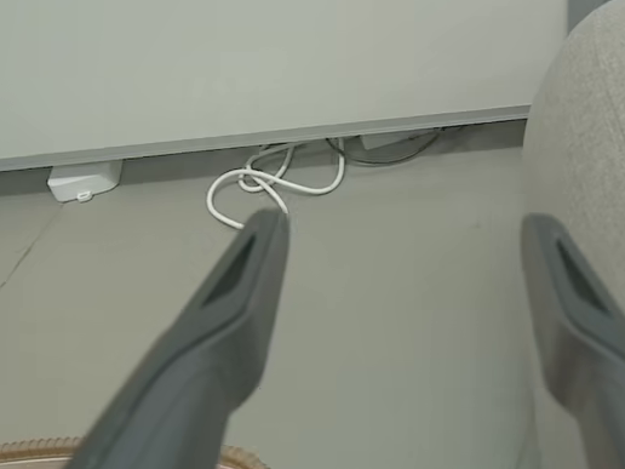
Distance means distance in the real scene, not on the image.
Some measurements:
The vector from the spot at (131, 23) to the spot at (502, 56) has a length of 43.6 cm.
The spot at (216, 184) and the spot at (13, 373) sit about 32.8 cm from each other.
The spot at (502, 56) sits 66.5 cm from the camera.
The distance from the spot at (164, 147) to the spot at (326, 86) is 25.0 cm.
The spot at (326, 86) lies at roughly 73.2 cm from the camera.
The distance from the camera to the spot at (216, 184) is 85.7 cm.
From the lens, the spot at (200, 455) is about 7.6 cm away.
